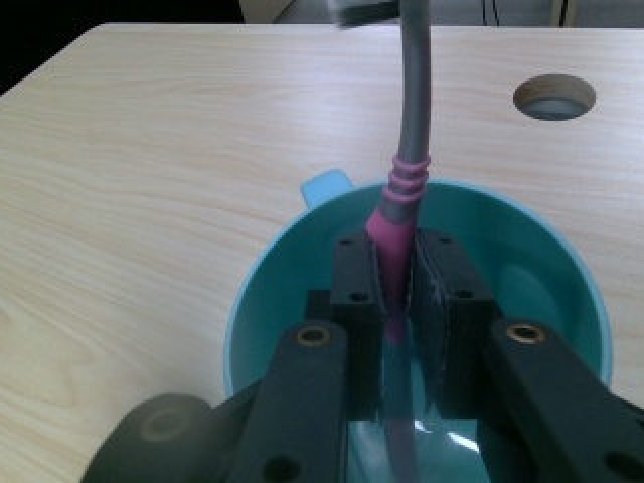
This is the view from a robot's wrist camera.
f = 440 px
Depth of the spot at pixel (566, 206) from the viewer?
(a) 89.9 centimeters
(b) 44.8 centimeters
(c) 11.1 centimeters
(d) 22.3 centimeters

d

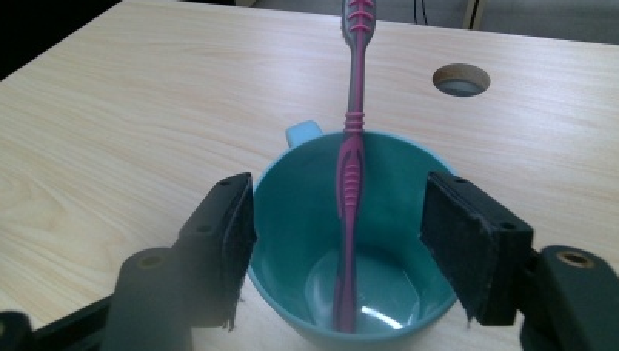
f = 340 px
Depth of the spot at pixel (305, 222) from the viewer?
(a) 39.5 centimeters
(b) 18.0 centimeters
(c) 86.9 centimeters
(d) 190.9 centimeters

b

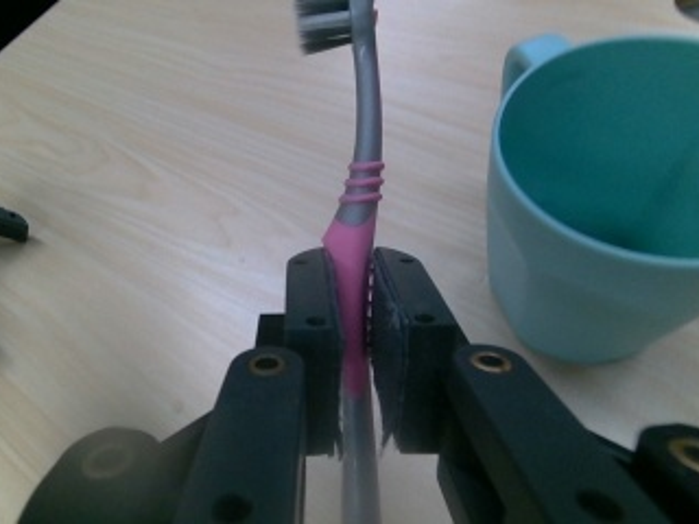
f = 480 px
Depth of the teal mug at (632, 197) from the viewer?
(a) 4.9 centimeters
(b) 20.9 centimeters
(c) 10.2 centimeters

b

